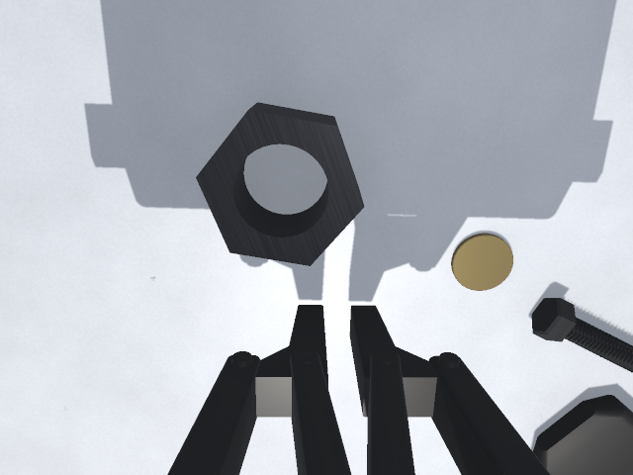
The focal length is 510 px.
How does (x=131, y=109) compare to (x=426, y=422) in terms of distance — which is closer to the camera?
(x=131, y=109)

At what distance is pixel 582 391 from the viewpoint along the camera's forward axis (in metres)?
0.177

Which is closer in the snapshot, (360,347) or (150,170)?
(360,347)

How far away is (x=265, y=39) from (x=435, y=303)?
3.78 inches

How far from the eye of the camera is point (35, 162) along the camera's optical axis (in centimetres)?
15.0

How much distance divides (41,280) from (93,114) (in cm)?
5.8

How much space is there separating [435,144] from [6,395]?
16.9 centimetres

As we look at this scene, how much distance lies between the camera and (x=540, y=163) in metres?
0.149

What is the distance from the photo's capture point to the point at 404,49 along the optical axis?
0.455 feet

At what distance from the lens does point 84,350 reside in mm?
172

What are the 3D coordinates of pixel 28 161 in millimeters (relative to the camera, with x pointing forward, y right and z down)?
(150, -85, -22)

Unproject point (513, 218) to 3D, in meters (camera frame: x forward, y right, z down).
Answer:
(0.155, 0.060, -0.006)

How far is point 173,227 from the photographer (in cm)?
15.7

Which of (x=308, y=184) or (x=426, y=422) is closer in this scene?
(x=308, y=184)

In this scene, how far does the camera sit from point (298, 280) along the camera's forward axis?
163mm

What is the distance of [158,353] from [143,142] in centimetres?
7.2

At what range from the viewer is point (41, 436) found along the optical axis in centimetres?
18.5
